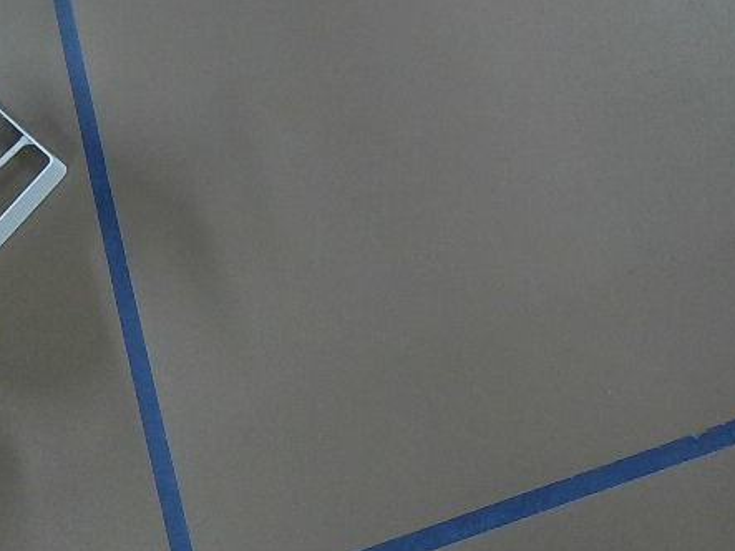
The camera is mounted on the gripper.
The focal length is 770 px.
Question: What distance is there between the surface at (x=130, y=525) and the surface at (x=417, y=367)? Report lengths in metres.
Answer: 0.152 metres

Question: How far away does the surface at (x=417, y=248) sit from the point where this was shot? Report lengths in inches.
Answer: 14.8 inches

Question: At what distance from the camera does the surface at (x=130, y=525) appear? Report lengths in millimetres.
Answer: 367 millimetres

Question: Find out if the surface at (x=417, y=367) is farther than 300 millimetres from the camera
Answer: Yes

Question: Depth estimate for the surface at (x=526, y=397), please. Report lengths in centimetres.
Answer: 34.7 centimetres

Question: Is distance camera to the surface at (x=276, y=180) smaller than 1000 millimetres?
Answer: Yes

